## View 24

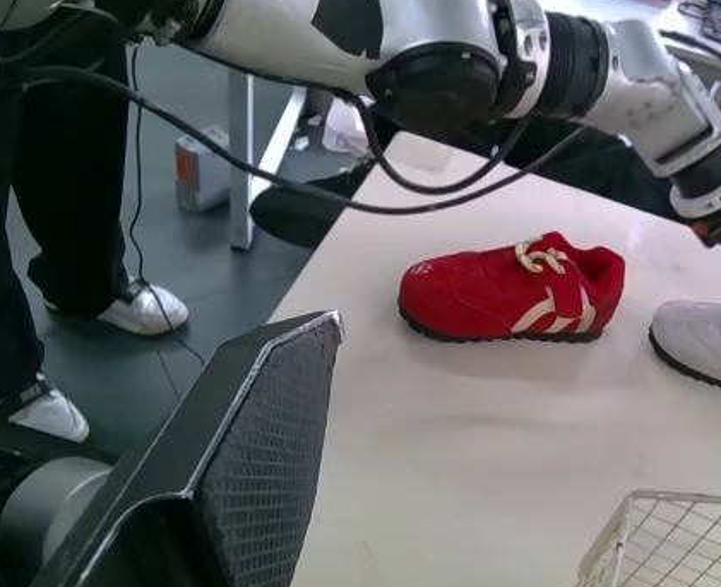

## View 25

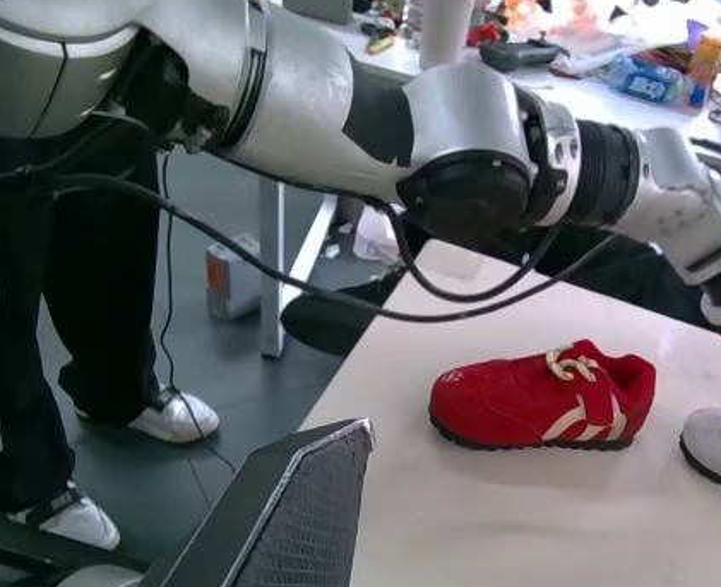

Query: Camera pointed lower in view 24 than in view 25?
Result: Yes
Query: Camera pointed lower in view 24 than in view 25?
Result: Yes
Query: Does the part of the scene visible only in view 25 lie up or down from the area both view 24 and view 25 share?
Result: Up
